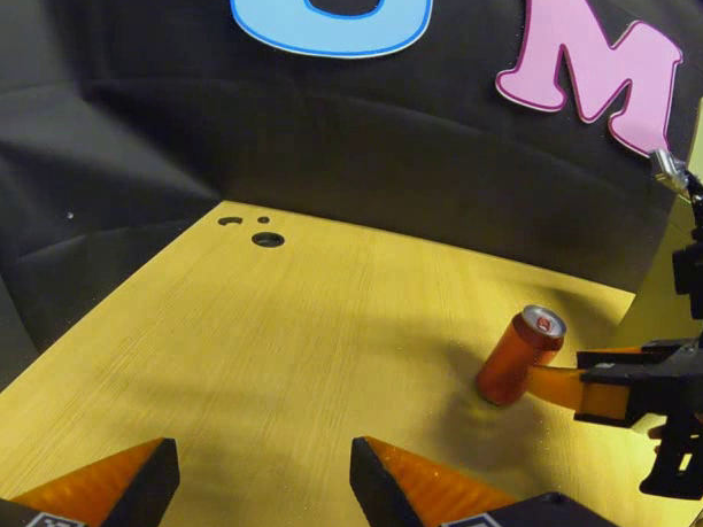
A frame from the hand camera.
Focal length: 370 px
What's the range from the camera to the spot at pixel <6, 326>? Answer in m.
0.467 m
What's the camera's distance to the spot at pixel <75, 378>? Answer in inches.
10.3 in
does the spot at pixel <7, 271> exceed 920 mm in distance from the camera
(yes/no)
No
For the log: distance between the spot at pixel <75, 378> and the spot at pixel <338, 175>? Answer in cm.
51.1 cm
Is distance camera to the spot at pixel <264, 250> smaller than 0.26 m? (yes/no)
No
